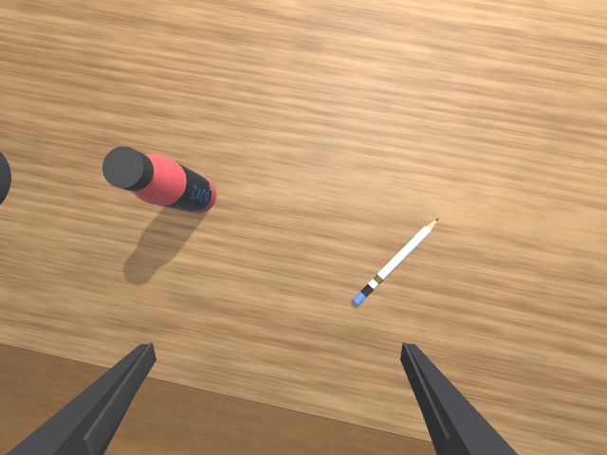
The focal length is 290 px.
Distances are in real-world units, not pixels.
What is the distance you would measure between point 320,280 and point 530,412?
27.0 cm

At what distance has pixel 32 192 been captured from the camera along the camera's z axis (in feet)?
1.135

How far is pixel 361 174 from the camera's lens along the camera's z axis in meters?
0.331

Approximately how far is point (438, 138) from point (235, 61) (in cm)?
25.4

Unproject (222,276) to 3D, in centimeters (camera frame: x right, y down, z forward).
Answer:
(-9.4, 5.6, 33.3)

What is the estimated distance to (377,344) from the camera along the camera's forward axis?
12.74 inches

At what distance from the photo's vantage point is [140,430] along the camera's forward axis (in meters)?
1.141

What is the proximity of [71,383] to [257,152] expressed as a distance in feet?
4.588

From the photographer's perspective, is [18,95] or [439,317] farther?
[18,95]

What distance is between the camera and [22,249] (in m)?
0.344

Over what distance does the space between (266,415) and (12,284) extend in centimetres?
104.5

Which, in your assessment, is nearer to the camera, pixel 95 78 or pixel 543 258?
pixel 543 258

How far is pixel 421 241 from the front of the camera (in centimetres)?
32.0

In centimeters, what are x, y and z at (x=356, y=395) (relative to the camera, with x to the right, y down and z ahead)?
(5.9, 18.8, 32.2)

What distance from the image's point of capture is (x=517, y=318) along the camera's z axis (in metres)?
0.319

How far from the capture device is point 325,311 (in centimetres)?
32.7

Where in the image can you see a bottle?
(158,180)

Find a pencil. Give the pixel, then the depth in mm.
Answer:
(394, 263), 317 mm
